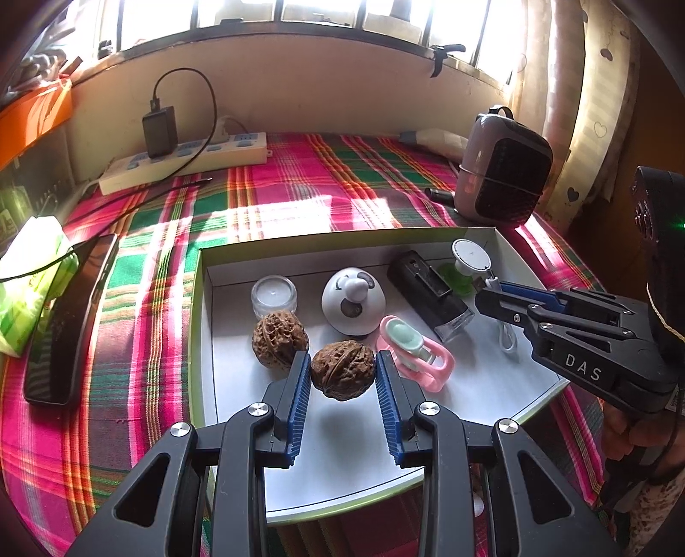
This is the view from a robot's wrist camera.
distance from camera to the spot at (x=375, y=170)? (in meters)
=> About 0.335 meters.
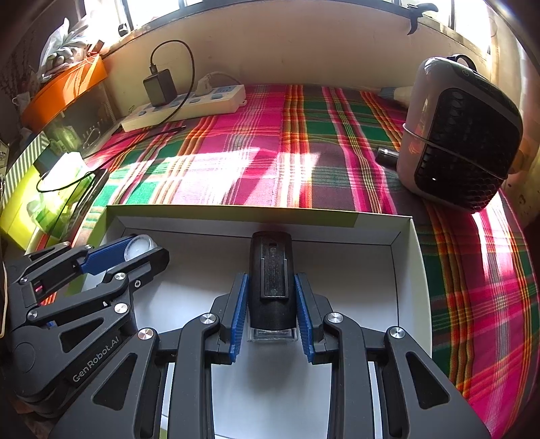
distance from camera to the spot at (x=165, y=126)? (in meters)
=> About 0.295 meters.
